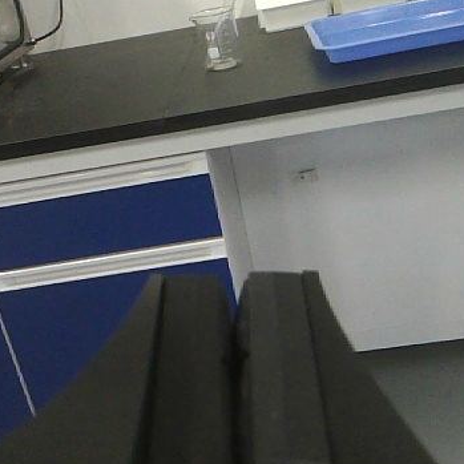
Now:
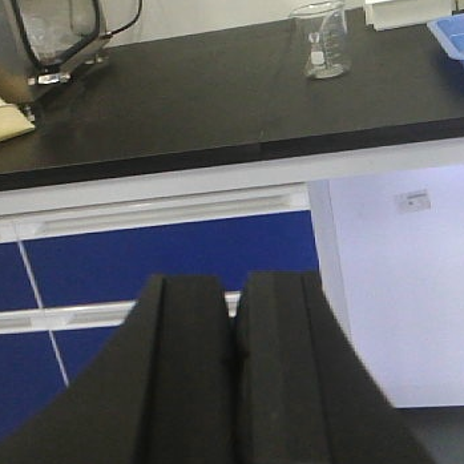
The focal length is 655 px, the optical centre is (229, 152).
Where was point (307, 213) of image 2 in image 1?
[207, 176]
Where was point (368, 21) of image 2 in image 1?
[261, 25]
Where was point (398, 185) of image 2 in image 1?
[290, 162]
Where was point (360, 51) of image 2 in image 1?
[251, 47]
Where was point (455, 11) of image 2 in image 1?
[330, 14]
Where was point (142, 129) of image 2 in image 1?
[67, 115]
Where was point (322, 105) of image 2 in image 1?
[216, 89]
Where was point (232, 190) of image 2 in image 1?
[144, 160]
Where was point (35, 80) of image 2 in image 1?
out of view
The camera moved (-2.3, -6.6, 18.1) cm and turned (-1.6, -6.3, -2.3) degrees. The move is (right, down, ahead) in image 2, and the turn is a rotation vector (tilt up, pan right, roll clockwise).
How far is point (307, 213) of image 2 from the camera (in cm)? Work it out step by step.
Match in image 1: (207, 176)
Lens distortion: small
With the camera's turn undone = (207, 176) rotated by (1.6, 6.3, 2.3) degrees = (279, 158)
Disparity in y = 158 − 213 = -55 px
Pixels from centre = 158 − 152 = 6 px
Depth = (focal length × move down − pixels from centre × move ahead) / disparity = (655 × (-6.6) − 6 × 18.1) / (-55) = (-4323 − 108.6) / (-55) = -4431.6 / (-55) = 80.6 cm
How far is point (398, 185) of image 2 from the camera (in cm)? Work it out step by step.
Match in image 1: (290, 162)
Lens distortion: small
With the camera's turn undone = (290, 162) rotated by (1.6, 6.3, 2.3) degrees = (364, 148)
Disparity in y = 148 − 185 = -37 px
Pixels from centre = 148 − 152 = -4 px
Depth = (focal length × move down − pixels from centre × move ahead) / disparity = (655 × (-6.6) − (-4) × 18.1) / (-37) = (-4323 − (-72.4)) / (-37) = -4250.6 / (-37) = 114.9 cm
